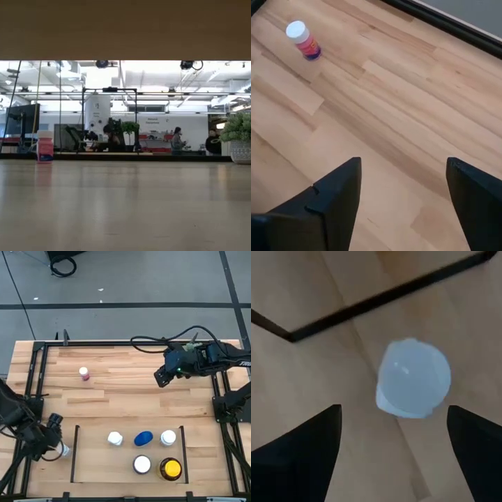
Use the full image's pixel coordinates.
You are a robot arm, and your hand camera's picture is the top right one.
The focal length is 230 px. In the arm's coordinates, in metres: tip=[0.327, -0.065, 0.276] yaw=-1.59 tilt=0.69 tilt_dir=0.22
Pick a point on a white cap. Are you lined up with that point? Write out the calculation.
White cap: at (304, 39)
Spot straight below the gripper: (425, 189)
Gap right in the picture ~ -0.209 m
Gap up in the picture ~ 0.273 m
Picture right, in the arm's axes = (cos(yaw), sin(yaw)) = (cos(-1.59), sin(-1.59)) = (-0.019, -1.000)
Picture up, in the arm's axes = (-sin(yaw), cos(yaw)) = (1.000, -0.019)
Move = gap right * picture right + gap up * picture up = -0.209 * (-0.019, -1.000) + 0.273 * (1.000, -0.019) = (0.277, 0.204) m
New position = tip + move = (0.327, -0.065) + (0.277, 0.204) = (0.604, 0.139) m
Distance to move = sqrt(0.277**2 + 0.204**2) = 0.344 m
Lined up (within 0.02 m)? 0.344 >= 0.02, so no
